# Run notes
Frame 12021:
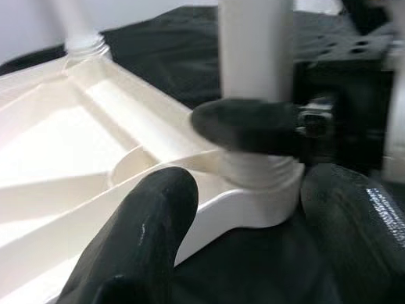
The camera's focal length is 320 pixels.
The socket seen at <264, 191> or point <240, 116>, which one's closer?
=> Point <240, 116>
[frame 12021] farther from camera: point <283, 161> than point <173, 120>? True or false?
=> False
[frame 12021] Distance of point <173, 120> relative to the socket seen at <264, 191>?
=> 110 mm
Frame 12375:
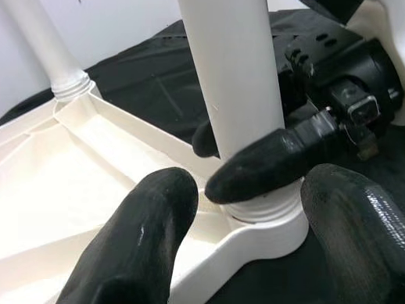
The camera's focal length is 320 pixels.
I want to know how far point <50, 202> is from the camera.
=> 284 mm
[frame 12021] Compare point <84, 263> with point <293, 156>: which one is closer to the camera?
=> Point <84, 263>
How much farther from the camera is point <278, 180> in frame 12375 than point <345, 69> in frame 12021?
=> 20 mm
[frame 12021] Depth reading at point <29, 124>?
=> 323 mm
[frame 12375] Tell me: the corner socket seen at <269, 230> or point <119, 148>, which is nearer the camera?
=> The corner socket seen at <269, 230>
